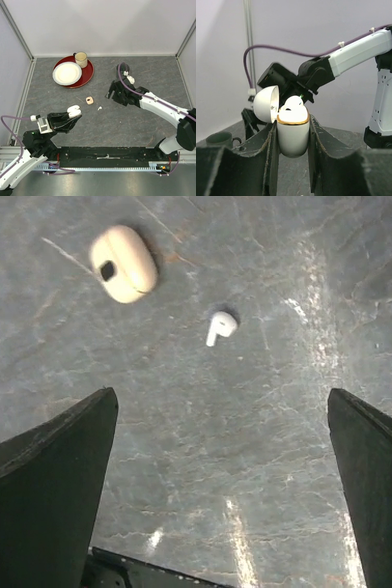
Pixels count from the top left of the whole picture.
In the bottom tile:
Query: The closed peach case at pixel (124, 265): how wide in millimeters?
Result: about 44 mm
